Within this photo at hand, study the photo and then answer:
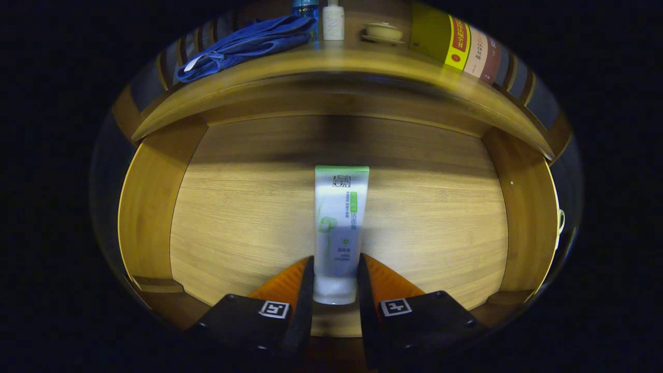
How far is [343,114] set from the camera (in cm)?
21.0

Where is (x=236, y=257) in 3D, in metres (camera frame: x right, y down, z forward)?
(-0.104, 0.077, 0.143)

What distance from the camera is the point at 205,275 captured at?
0.429 feet

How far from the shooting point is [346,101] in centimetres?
18.7

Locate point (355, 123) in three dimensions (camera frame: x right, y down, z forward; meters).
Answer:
(0.025, -0.107, 0.205)

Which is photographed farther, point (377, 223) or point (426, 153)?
point (426, 153)

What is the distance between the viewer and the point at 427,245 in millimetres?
147

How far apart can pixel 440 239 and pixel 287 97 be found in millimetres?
265

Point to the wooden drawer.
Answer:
[155,207]

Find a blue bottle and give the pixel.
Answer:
[305, 8]

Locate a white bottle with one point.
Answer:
[333, 23]

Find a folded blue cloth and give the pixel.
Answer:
(243,44)

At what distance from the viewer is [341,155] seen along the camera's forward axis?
186mm

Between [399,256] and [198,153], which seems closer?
[399,256]

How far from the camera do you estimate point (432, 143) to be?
19.4cm

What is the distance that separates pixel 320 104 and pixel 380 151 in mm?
105

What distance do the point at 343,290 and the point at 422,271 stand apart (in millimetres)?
85

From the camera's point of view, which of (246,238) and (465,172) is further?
(465,172)

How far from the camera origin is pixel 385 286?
0.290ft

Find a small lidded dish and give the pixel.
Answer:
[383, 32]

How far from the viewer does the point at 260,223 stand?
0.519ft

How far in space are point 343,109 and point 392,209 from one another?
15.9cm
